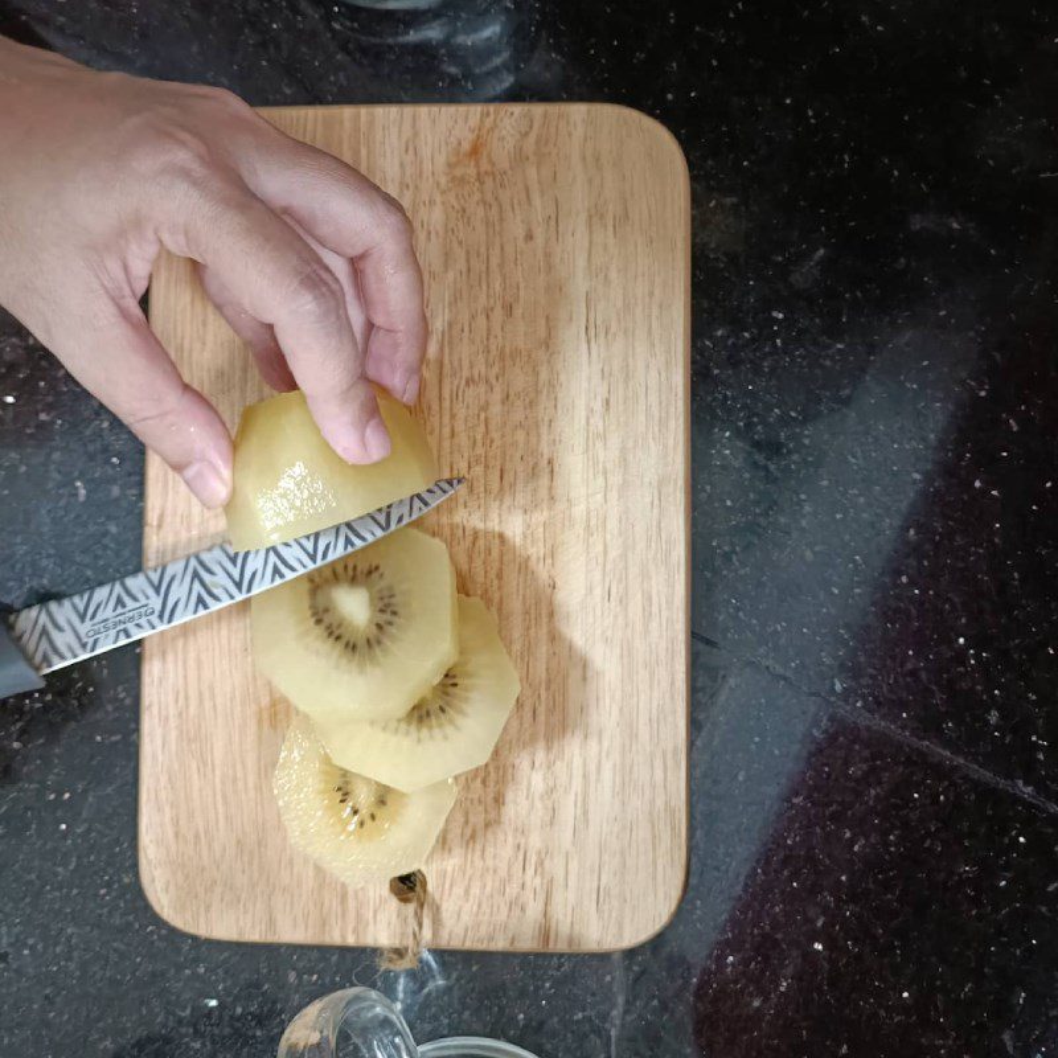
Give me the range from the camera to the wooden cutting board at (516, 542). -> 450 millimetres
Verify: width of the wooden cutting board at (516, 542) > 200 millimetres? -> no
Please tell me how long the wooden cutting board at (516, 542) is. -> 225 millimetres
